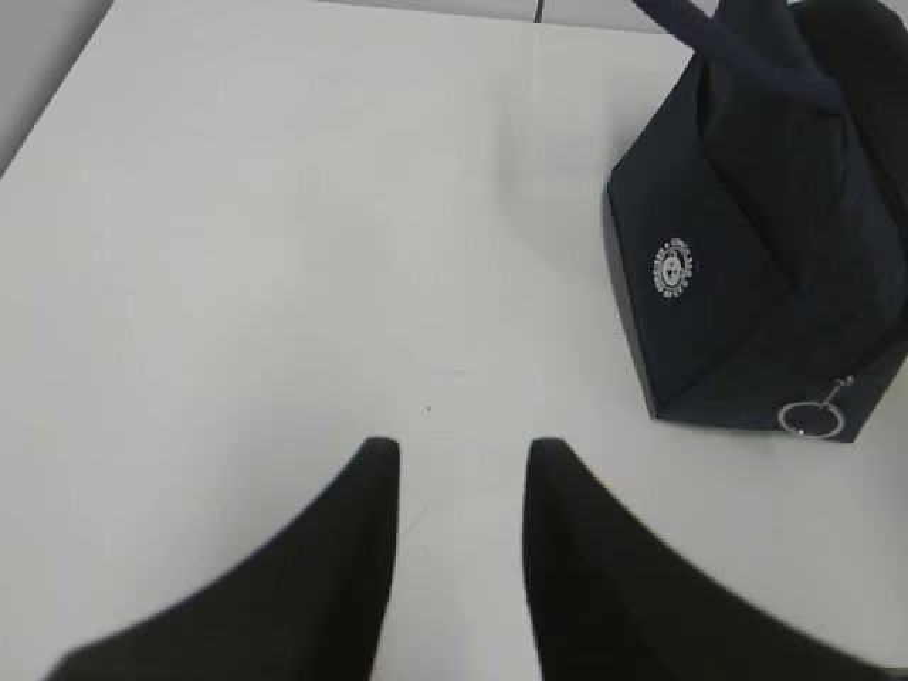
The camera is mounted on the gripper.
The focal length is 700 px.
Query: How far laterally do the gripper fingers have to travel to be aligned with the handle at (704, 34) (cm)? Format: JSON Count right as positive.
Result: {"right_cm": 10.4}
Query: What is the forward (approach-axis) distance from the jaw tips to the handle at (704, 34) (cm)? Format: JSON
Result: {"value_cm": 22.5}
